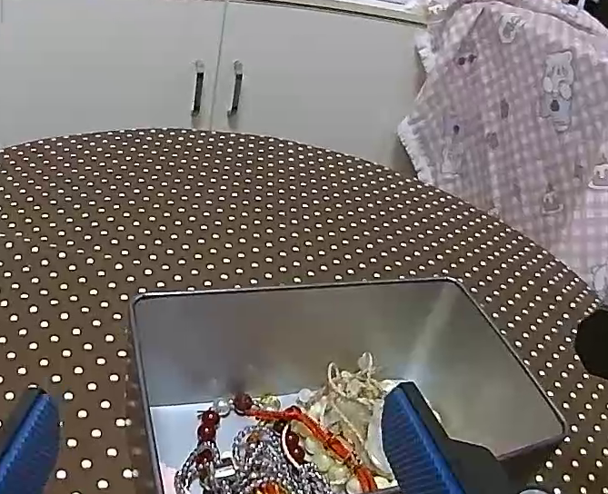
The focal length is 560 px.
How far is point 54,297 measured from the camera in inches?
10.73

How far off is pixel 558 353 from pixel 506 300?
54 mm

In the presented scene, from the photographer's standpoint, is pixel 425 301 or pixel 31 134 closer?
pixel 425 301

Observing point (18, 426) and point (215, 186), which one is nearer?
point (18, 426)

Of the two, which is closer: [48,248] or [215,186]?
[48,248]

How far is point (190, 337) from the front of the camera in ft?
0.689

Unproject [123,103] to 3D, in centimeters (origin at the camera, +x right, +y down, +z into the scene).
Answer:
(-30.7, -25.1, 91.1)

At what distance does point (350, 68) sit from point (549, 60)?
1.232 ft

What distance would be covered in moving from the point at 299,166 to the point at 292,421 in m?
0.271

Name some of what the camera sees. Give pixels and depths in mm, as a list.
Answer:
- jewelry (291, 448): 222 mm

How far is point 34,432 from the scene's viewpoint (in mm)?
92

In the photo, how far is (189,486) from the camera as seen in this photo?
7.75 inches

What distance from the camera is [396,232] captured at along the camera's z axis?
0.403 metres

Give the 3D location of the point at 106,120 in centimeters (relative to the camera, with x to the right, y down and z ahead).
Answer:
(-33.9, -22.3, 91.8)

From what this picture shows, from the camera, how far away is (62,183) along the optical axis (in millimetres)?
367

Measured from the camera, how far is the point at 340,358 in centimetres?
24.8

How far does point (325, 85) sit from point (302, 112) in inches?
2.67

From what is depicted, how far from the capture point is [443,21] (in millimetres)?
1020
